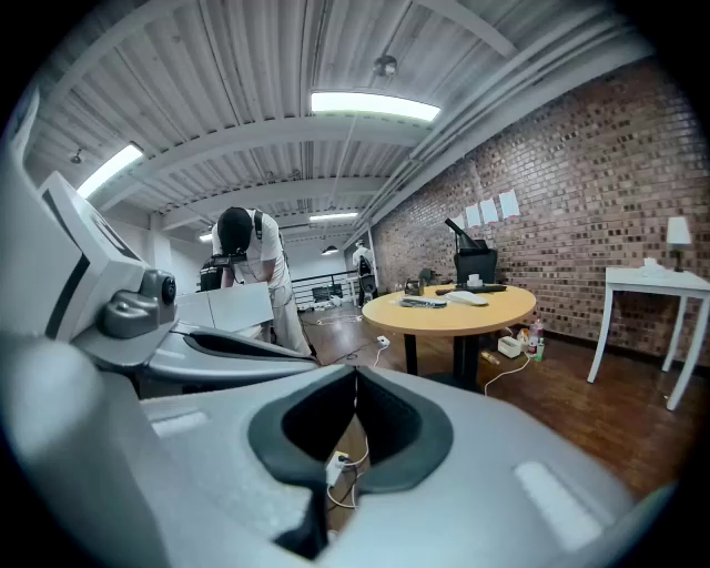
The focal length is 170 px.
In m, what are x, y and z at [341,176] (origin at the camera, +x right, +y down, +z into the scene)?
(-0.328, -2.237, 3.198)

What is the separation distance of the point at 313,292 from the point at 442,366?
13.464ft

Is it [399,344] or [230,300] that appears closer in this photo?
[230,300]

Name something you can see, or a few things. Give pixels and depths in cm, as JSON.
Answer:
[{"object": "table", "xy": [455, 311], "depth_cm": 67.5}]

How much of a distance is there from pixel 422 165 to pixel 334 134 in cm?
157.5

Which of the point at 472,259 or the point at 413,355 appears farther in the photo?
the point at 472,259

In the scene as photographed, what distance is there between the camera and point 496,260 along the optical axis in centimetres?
156.1

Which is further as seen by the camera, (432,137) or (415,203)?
(415,203)

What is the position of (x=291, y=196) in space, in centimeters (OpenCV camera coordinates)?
(-129.1, -169.5, 298.3)

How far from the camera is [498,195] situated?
59.86 inches

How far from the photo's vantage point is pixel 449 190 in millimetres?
2222

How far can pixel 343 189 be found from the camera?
323.7cm

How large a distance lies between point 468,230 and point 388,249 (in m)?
2.593

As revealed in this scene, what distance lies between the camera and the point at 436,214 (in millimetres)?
2637

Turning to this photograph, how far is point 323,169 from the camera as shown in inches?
110.90

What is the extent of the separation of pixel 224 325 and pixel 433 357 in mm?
1839

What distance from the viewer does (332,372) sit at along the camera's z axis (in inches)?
3.71

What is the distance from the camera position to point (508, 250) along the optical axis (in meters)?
1.565
